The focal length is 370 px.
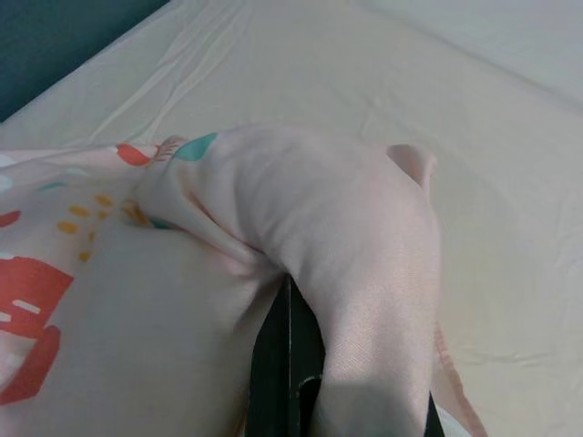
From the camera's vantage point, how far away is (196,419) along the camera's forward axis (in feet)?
0.273

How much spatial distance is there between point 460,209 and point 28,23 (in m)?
0.534

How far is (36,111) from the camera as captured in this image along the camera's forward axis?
0.427 meters

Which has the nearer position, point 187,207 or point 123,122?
point 187,207

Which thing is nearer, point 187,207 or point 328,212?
point 328,212

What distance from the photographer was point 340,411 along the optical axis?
0.065m

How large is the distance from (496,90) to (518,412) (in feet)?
1.437

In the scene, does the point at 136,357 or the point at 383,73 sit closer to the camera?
the point at 136,357

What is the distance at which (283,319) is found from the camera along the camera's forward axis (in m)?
0.078

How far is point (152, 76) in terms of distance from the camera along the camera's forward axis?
1.581ft

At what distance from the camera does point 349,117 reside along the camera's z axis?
47.7 centimetres

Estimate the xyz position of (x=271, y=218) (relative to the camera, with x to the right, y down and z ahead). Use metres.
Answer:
(-0.004, 0.002, 0.095)

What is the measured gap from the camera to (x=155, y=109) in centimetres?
45.1

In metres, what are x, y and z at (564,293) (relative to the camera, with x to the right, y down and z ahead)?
(0.288, 0.086, 0.377)

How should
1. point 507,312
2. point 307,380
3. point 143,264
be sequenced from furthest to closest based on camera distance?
point 507,312 > point 143,264 > point 307,380

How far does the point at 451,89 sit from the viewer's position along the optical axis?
0.530 meters

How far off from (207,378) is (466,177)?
1.437 feet

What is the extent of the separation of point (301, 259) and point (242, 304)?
25 mm

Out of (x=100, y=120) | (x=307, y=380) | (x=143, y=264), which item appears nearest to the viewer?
(x=307, y=380)

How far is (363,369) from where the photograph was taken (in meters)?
0.067

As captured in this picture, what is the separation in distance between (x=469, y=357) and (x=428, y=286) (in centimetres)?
30.7

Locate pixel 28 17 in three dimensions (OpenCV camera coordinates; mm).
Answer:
(-291, -218, 415)

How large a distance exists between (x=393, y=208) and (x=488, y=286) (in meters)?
0.344
